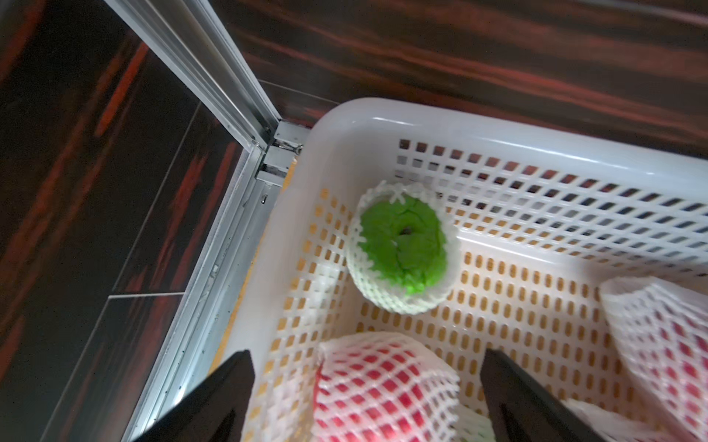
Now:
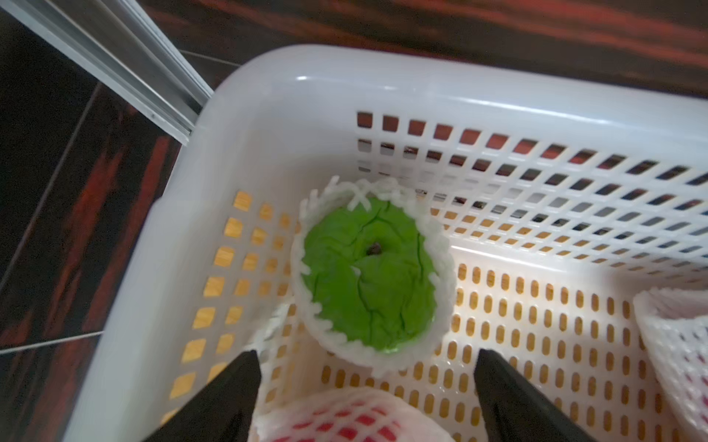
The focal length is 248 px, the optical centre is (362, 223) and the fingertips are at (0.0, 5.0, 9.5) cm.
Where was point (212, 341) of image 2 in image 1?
[302, 281]
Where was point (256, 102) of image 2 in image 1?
[339, 132]
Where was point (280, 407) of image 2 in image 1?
[334, 338]
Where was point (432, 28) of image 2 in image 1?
[451, 83]
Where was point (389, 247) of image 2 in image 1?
[416, 230]
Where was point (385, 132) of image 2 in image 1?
[417, 152]
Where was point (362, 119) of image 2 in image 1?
[403, 143]
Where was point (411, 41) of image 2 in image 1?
[435, 89]
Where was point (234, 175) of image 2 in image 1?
[322, 176]
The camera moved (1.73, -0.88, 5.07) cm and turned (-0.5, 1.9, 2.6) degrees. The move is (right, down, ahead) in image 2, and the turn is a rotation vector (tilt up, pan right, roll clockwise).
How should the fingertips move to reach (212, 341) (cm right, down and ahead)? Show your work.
Match in image 1: (302, 281)
Lens distortion: small
Corrected for the turn = (302, 281) rotated by (0.5, -1.9, -2.6) degrees = (296, 282)
Disparity in x = 296 − 212 = 84 px
Pixels from centre = 296 − 362 = -66 px
Depth = (focal length × move right − pixels from centre × move ahead) / disparity = (248 × 1.73 − (-66) × 5.07) / 84 = (429.04 − (-334.62)) / 84 = 763.66 / 84 = 9.1 cm
Right of the camera ≈ -5.5 cm
Down from the camera ≈ 4.0 cm
From the fingertips = (right, down, depth) − fingertips = (-5.5, 4.0, 9.1) − (0.0, 5.0, 9.5) = (-5.5, -1.0, -0.4) cm
Would closing now pinch that exact spot? no
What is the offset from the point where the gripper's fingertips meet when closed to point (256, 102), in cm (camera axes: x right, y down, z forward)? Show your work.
Match in image 1: (339, 132)
Lens distortion: small
Corrected for the turn = (339, 132) rotated by (0.5, -1.9, -2.6) degrees = (326, 131)
Disparity in x = 326 − 256 = 70 px
Pixels from centre = 326 − 362 = -36 px
Depth = (focal length × move right − pixels from centre × move ahead) / disparity = (248 × 1.73 − (-36) × 5.07) / 70 = (429.04 − (-182.52)) / 70 = 611.56 / 70 = 8.7 cm
Right of the camera ≈ -3.7 cm
Down from the camera ≈ -4.0 cm
From the fingertips = (right, down, depth) − fingertips = (-3.7, -4.0, 8.7) − (0.0, 5.0, 9.5) = (-3.7, -9.0, -0.8) cm
Would closing now pinch that exact spot? no
